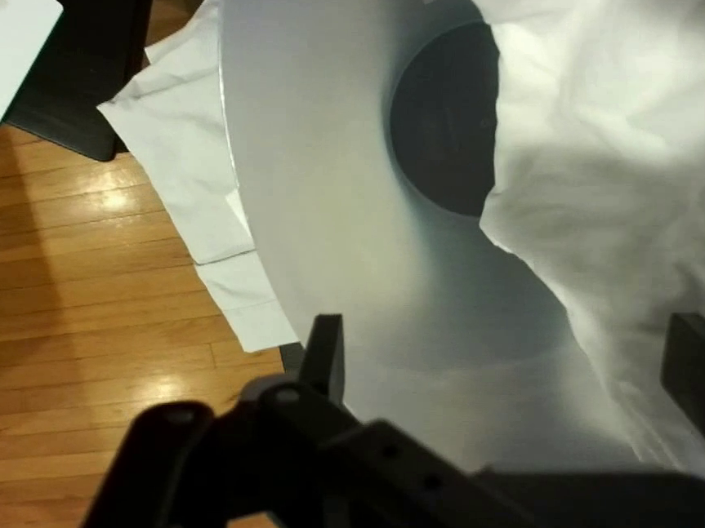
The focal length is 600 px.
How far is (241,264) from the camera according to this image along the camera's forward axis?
1.743 feet

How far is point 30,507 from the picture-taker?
65.95 inches

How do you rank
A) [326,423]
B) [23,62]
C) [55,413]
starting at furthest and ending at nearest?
[55,413] > [23,62] > [326,423]

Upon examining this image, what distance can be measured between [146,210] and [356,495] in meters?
1.37

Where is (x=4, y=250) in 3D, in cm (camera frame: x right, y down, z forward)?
(-80.9, -3.3, 146.1)

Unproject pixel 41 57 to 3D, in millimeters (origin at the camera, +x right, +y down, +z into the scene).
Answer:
(-413, -276, 829)

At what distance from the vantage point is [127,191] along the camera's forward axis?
53.71 inches

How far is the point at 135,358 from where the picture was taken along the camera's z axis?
4.878 ft

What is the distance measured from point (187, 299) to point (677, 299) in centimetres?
134.0

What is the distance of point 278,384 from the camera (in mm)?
118

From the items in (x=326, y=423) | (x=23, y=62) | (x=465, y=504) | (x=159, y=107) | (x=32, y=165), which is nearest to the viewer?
(x=465, y=504)

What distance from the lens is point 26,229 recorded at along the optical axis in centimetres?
143.6

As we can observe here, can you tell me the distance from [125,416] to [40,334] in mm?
285

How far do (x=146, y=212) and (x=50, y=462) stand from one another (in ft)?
2.47

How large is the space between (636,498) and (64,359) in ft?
5.33

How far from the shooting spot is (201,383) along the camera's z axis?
1479mm

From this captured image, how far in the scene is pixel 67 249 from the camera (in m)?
1.43

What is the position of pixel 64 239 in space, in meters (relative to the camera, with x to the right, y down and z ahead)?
(-0.657, -0.056, 1.425)

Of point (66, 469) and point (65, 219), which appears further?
point (66, 469)

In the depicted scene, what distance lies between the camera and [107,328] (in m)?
1.47

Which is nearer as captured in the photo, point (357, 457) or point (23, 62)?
point (357, 457)

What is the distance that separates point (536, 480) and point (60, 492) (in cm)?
183.6
